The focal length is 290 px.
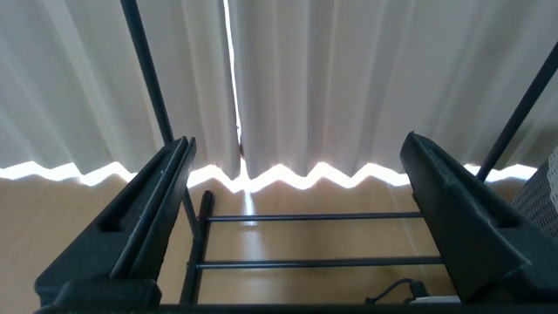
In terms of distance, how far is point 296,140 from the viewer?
3.058 ft

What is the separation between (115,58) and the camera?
2.531 ft

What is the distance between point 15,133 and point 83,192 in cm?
28.8

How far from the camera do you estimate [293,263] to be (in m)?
0.789

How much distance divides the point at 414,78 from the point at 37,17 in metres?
1.013

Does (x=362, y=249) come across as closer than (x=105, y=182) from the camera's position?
Yes

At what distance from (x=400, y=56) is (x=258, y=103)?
0.414 m

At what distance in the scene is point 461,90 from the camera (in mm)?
820

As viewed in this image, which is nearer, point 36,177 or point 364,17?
point 364,17

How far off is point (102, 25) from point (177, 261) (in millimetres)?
660

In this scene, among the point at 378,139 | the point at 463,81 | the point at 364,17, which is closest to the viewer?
the point at 364,17

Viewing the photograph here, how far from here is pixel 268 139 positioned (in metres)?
0.947

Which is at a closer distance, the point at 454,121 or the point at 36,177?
the point at 454,121

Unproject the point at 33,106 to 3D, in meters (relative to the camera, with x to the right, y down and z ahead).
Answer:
(-0.755, -0.145, 0.871)

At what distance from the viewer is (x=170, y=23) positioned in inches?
28.19

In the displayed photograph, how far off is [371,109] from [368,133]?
0.094 metres

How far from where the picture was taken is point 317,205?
3.167 feet

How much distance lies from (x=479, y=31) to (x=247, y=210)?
2.700 feet

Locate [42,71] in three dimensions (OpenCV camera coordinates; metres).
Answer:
(-0.668, -0.233, 0.801)

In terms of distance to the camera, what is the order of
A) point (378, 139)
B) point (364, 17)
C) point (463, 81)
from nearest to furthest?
point (364, 17) < point (463, 81) < point (378, 139)

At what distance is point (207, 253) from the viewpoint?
0.826 metres

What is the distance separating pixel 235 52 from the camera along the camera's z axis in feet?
2.395

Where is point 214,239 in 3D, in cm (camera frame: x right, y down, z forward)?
(-19.0, 26.1, 86.0)
